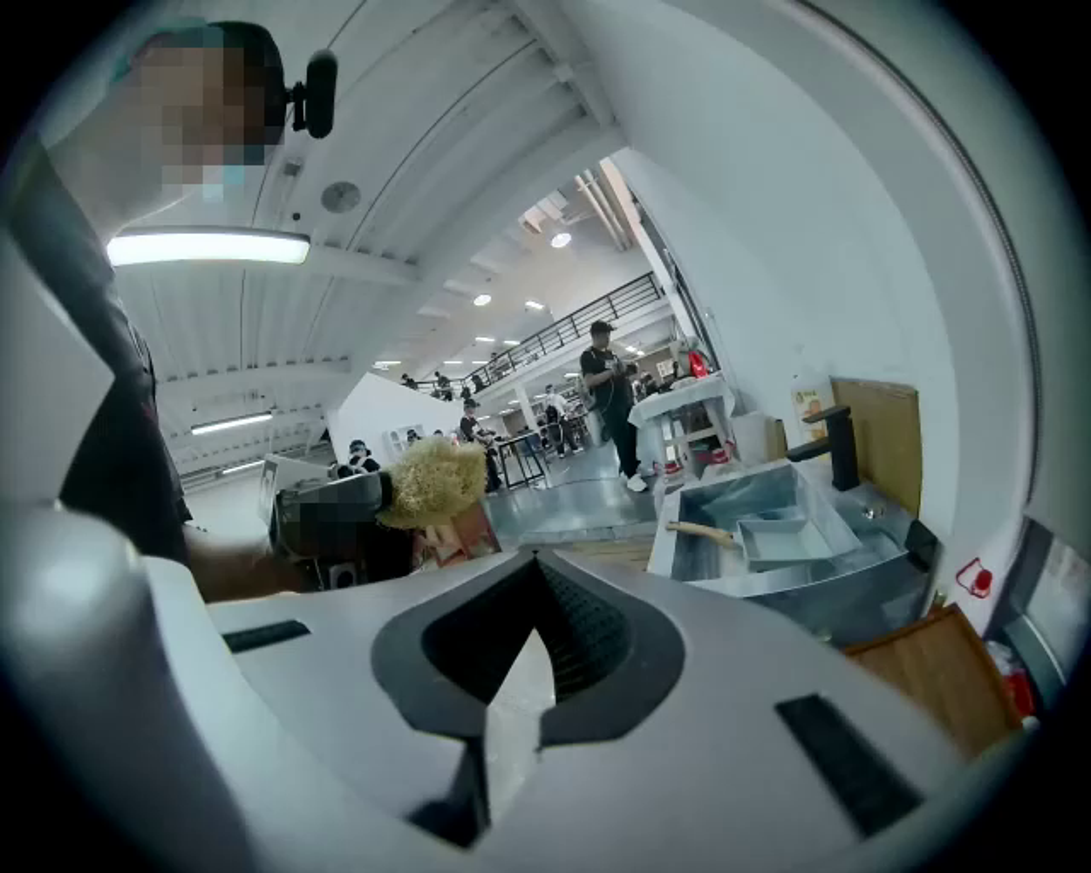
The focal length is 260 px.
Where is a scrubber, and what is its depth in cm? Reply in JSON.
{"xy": [435, 483], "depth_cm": 14.6}
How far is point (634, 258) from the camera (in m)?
5.393
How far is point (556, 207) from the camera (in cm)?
439.0
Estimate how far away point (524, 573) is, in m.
0.092
